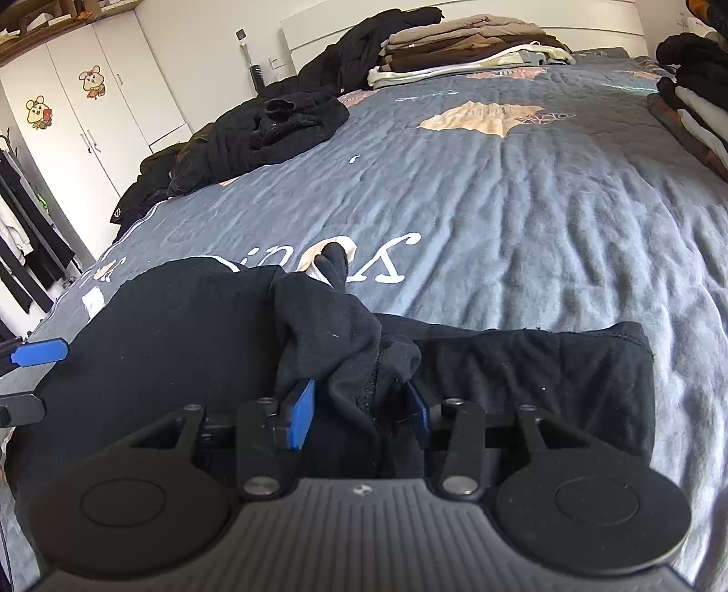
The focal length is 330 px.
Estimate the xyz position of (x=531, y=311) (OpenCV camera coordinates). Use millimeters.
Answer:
(105, 3, 188)

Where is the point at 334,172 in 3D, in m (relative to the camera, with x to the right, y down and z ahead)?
(-0.038, -0.197, 0.472)

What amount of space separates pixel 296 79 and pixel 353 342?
1455 millimetres

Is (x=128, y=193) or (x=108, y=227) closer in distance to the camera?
(x=128, y=193)

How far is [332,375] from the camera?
0.136 meters

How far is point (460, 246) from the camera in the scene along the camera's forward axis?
257 mm

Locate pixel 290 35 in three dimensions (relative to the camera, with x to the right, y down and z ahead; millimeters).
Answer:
(-371, -1442, 1347)

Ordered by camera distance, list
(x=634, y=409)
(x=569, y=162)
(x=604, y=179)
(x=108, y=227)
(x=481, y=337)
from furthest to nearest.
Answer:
(x=108, y=227) > (x=569, y=162) > (x=604, y=179) > (x=481, y=337) > (x=634, y=409)

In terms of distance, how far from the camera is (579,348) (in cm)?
13.6

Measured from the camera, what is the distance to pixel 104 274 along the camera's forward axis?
1.780ft

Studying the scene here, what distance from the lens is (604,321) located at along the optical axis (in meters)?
0.158

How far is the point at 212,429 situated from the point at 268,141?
0.687 metres

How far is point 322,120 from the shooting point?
0.618m

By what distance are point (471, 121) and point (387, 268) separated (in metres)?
0.392

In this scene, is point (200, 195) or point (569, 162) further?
point (200, 195)

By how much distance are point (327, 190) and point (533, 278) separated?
0.300 metres

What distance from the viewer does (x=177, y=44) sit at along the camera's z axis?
5.156 ft

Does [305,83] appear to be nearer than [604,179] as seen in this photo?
No

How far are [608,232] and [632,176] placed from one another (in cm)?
11.7

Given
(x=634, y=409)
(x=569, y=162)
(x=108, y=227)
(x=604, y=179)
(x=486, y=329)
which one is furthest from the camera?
(x=108, y=227)

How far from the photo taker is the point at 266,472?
0.198 feet

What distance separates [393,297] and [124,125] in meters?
2.450

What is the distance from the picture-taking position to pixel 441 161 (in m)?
0.387
